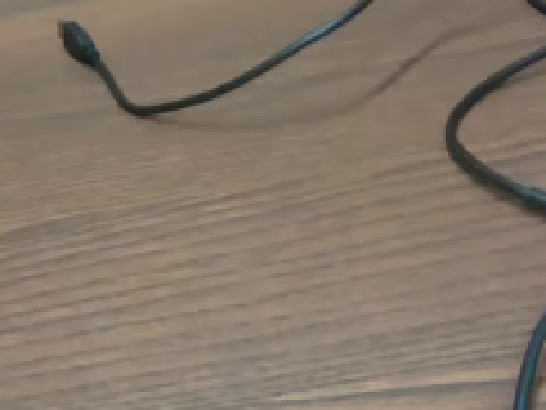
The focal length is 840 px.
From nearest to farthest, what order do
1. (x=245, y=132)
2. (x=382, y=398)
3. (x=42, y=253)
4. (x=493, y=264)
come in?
(x=382, y=398), (x=493, y=264), (x=42, y=253), (x=245, y=132)

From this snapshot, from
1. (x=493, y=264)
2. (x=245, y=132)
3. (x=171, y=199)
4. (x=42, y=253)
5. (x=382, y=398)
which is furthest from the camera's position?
(x=245, y=132)

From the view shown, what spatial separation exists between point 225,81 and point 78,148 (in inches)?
3.44

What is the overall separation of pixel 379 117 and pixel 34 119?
0.179 metres

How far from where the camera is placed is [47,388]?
28.5cm

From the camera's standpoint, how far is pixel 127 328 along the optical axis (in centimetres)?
30.5

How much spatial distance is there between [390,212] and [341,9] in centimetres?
19.2

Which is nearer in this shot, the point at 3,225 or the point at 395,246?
the point at 395,246

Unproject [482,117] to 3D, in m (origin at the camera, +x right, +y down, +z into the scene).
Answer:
(0.089, -0.037, 0.395)

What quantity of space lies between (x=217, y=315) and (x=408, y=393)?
0.074 meters

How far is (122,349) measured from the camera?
29.7 centimetres

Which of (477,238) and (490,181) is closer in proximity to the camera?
(477,238)

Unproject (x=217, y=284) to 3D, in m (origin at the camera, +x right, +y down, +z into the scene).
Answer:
(-0.022, 0.031, 0.321)

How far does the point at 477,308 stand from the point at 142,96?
0.731ft

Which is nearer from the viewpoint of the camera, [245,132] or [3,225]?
[3,225]

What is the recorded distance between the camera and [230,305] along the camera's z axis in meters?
0.311

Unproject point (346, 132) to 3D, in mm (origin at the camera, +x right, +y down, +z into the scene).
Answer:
(31, -32, 398)

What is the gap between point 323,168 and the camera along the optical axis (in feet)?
1.236

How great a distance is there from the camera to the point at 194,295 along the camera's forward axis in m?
0.318

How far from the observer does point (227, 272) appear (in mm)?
326

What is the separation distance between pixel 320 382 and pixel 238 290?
0.055 meters

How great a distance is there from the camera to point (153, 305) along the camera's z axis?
315 millimetres

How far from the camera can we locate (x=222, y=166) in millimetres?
387
